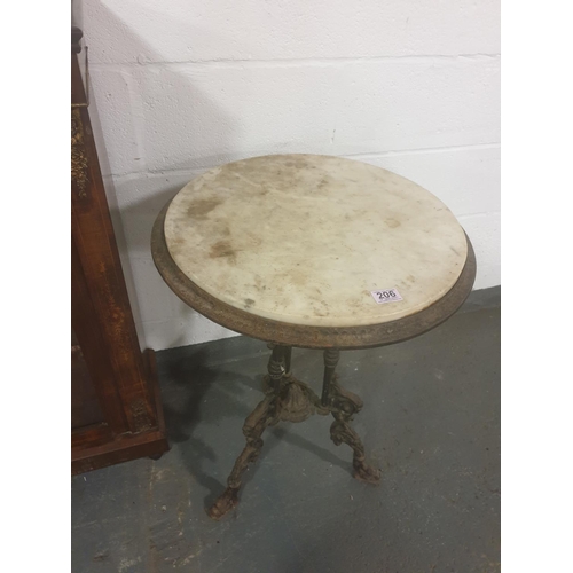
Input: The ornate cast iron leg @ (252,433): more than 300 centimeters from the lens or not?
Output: No
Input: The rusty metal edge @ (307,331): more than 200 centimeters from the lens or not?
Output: No
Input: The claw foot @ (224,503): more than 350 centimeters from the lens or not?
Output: No
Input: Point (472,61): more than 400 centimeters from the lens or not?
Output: No
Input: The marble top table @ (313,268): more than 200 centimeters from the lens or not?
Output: No
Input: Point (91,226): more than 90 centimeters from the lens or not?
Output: Yes
